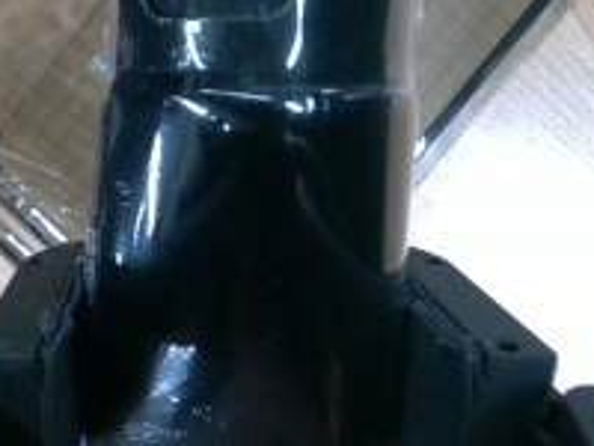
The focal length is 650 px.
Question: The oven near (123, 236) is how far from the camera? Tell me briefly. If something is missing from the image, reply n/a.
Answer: n/a

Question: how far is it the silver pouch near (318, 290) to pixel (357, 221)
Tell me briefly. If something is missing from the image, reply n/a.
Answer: n/a

